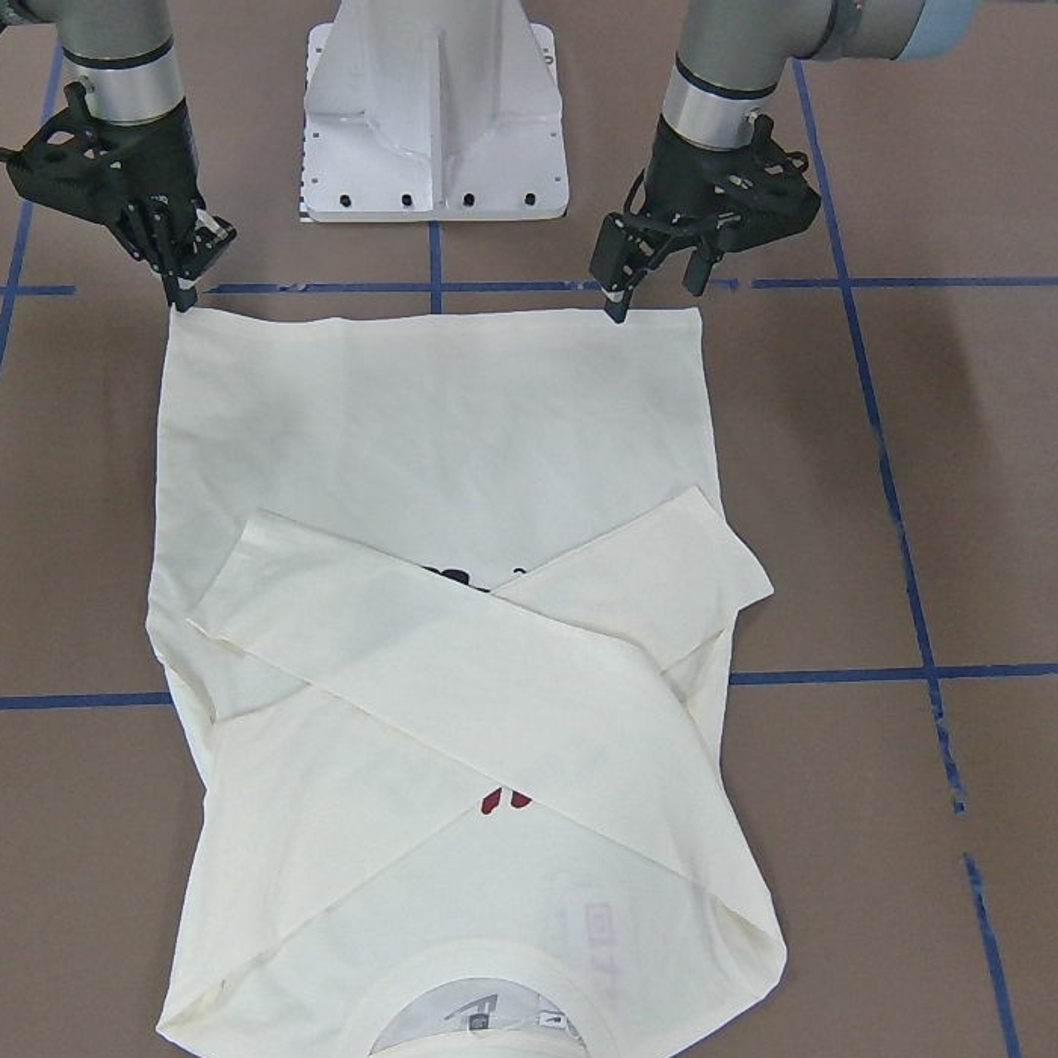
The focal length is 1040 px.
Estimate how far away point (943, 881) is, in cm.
78.7
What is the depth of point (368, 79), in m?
1.006
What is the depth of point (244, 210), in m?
1.022
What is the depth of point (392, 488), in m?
0.904
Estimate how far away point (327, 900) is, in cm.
75.6
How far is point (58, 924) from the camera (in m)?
0.751
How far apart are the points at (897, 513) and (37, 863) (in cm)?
75.3
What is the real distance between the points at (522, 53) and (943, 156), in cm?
46.5
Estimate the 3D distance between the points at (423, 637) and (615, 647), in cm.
15.5
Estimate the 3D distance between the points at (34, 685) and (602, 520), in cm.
47.8
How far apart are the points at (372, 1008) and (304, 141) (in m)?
0.817
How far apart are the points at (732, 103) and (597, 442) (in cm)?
31.0
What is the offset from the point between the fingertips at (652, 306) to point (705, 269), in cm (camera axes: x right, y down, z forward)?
4.3, -2.7, -1.6
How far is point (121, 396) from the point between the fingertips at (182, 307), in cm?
9.9
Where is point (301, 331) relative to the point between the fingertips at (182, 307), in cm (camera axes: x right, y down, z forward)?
9.2, 0.9, 5.8
